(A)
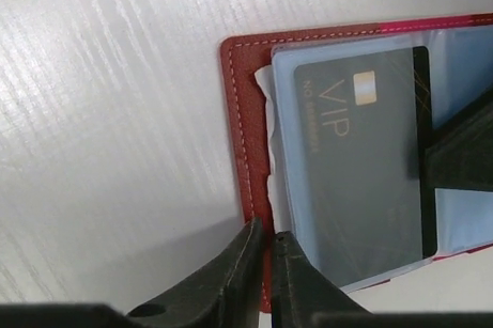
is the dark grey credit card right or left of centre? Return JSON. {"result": "right"}
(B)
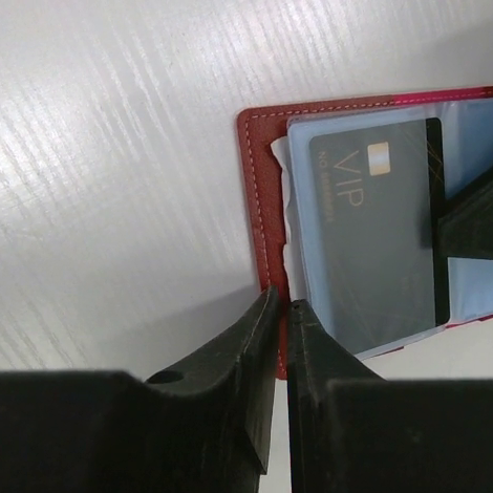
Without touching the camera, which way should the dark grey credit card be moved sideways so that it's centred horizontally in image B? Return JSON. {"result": "left"}
